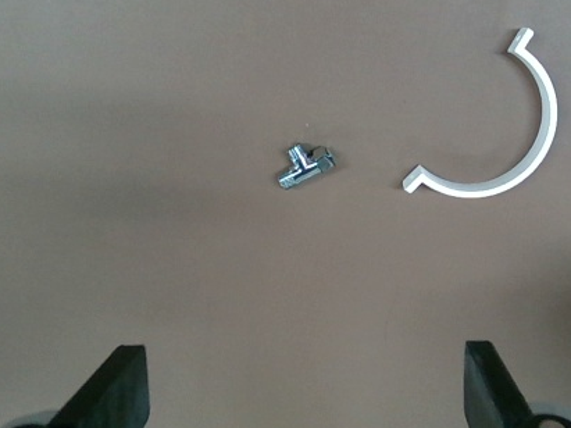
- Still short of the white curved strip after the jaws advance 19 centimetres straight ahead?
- Yes
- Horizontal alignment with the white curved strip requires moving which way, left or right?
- Pretty sure it's right.
